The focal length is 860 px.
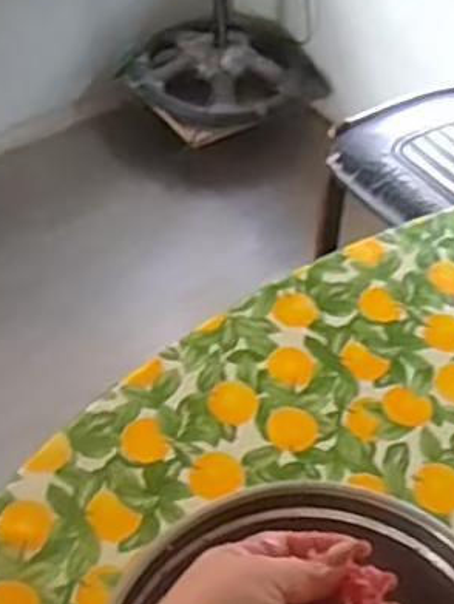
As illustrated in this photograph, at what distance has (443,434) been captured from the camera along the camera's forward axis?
79.1 centimetres

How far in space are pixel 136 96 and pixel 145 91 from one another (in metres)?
0.107

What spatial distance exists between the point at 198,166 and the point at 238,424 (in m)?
1.376

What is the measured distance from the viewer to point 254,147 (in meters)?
2.104

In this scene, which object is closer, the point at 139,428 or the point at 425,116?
the point at 139,428

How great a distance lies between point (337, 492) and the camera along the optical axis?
1.891 feet

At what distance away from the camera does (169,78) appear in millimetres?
2141

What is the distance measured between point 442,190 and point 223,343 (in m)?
0.730

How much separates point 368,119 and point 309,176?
50.8 centimetres

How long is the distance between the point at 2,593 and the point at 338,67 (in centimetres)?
176.1

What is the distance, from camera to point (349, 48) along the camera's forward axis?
2.120 m

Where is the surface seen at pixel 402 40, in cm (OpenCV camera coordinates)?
(40.0, -59.0, 197.3)

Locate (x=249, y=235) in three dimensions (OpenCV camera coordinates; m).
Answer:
(0.056, -0.156, 2.070)

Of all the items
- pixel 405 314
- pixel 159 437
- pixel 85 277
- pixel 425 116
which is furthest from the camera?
pixel 85 277

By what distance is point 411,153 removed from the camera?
1516mm

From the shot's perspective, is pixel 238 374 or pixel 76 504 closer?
pixel 76 504

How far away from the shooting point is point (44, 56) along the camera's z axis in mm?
2138

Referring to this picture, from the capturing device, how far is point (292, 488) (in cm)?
58.0

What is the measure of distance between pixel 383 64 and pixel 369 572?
176.2 centimetres

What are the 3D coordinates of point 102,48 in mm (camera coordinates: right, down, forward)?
(-301, -619, 2192)

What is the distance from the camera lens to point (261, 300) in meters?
0.895

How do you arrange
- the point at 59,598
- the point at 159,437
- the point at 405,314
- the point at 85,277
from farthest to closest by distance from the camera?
the point at 85,277 > the point at 405,314 > the point at 159,437 > the point at 59,598

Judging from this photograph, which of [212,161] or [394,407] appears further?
[212,161]
